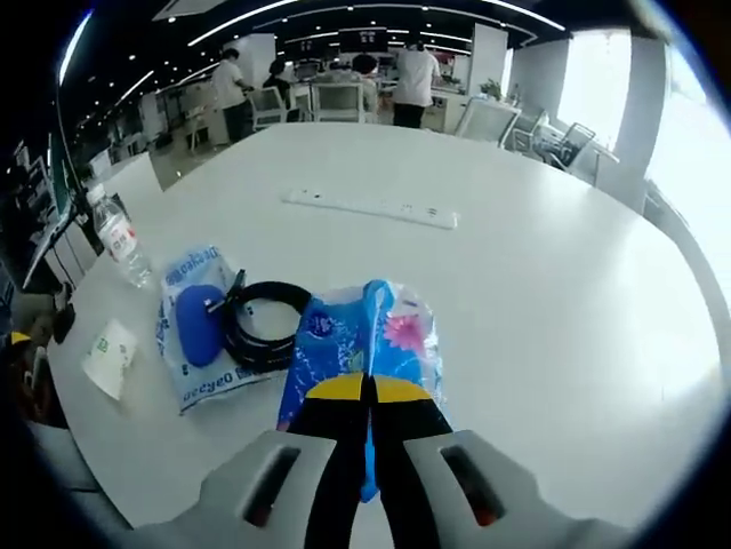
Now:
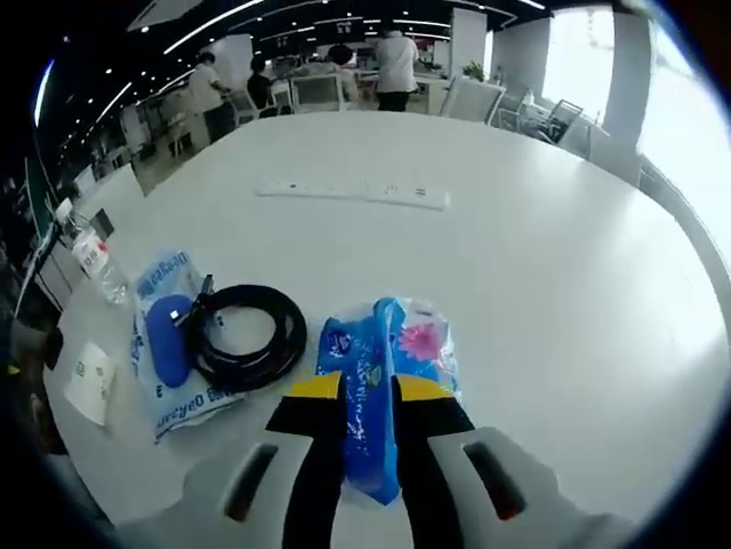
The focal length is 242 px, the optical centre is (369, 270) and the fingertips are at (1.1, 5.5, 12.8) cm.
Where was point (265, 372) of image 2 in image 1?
[290, 356]
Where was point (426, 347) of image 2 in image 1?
[410, 337]
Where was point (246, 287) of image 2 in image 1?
[275, 284]
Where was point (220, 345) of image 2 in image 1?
[251, 331]
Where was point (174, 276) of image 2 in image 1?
[204, 267]
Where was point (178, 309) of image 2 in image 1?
[211, 297]
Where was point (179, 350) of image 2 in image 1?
[209, 334]
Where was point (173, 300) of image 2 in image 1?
[203, 289]
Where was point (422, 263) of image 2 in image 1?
[428, 276]
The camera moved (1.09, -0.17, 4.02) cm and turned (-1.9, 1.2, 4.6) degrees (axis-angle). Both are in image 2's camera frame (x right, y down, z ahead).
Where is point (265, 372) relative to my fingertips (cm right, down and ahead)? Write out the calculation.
Match in image 1: (290, 356)
Lens distortion: too large to triangulate
Depth: about 15.7 cm
Right of the camera: about -7.7 cm
Down from the camera: about 7.6 cm
From the fingertips = (right, down, depth) - fingertips = (-7.7, 7.6, 15.7) - (1.1, 5.5, 12.8) = (-8.8, 2.1, 2.9) cm
Would the fingertips close on that exact spot? no
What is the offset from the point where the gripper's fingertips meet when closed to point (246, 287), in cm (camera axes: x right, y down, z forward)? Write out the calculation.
Match in image 1: (275, 284)
Lens distortion: too large to triangulate
Depth: about 20.8 cm
Right of the camera: about -11.6 cm
Down from the camera: about 1.6 cm
From the fingertips = (right, down, depth) - fingertips = (-11.6, 1.6, 20.8) - (1.1, 5.5, 12.8) = (-12.7, -3.9, 8.0) cm
Would the fingertips close on that exact spot? no
